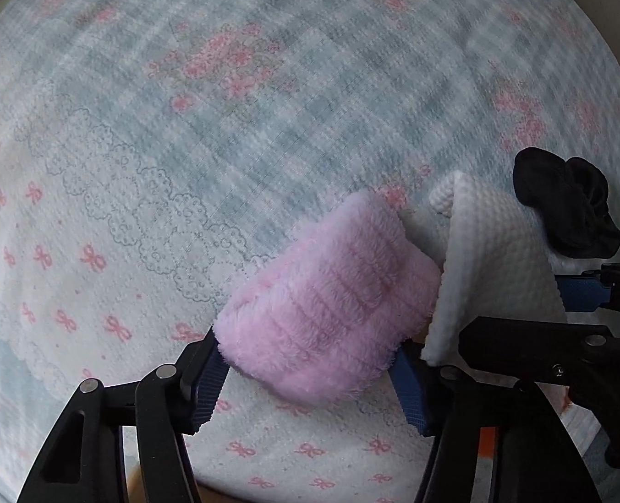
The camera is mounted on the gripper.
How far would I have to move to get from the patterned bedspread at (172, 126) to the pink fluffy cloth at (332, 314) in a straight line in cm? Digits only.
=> 10
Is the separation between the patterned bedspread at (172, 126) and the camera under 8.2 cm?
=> no
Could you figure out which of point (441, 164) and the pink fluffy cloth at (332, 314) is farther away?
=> point (441, 164)
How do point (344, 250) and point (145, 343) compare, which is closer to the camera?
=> point (344, 250)
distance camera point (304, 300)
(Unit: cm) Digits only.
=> 8
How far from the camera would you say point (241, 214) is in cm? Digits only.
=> 11
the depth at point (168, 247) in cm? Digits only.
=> 11
